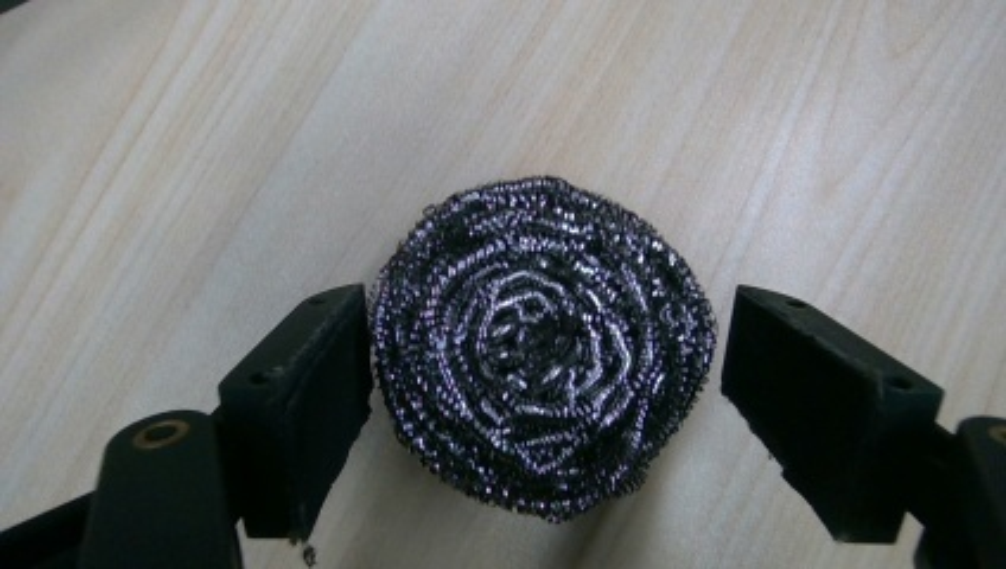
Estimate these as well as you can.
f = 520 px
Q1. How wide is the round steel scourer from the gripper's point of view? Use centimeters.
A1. ~5cm.

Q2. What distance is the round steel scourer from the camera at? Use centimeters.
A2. ~8cm.

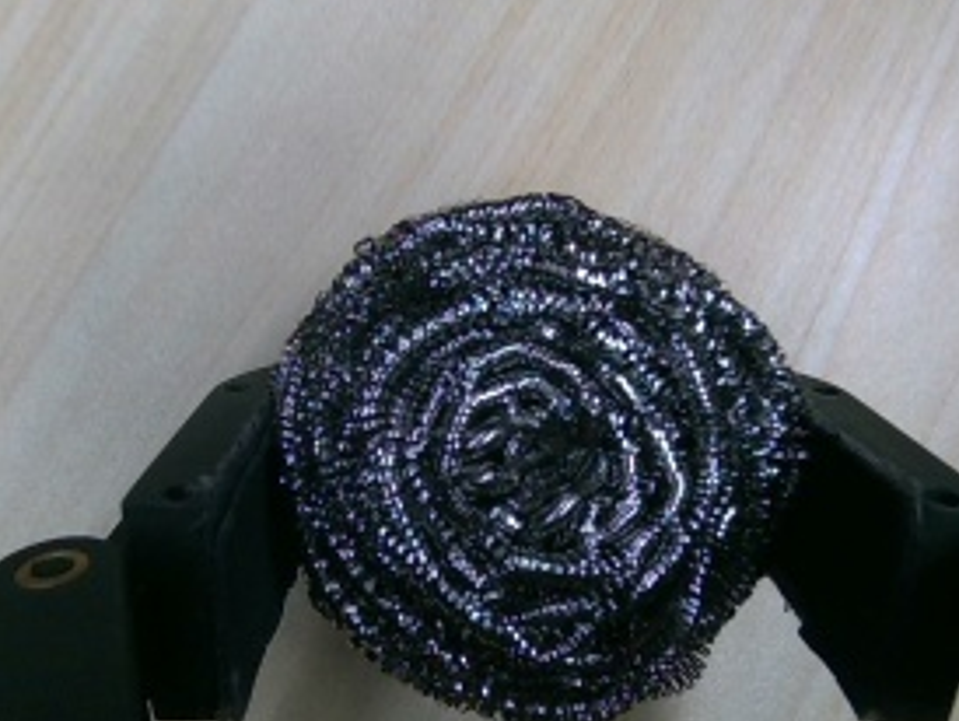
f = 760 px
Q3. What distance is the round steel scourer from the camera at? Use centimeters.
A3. ~8cm.

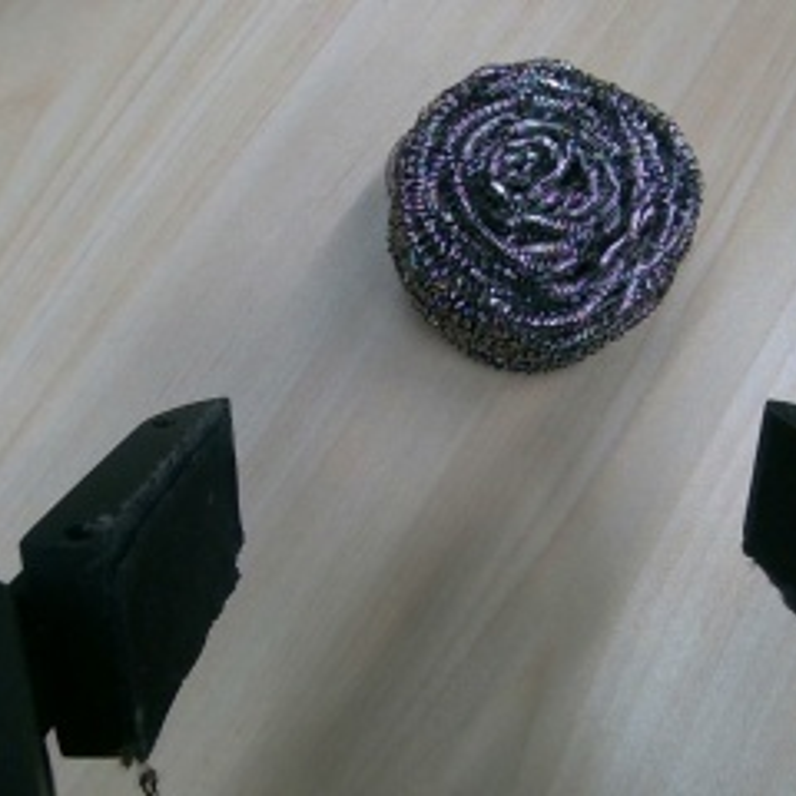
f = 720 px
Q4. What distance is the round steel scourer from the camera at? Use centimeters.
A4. ~13cm.

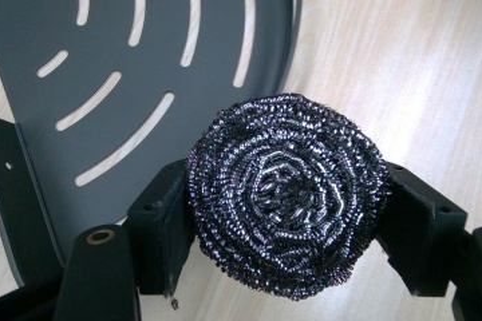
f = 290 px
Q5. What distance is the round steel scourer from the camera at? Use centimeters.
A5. ~8cm.

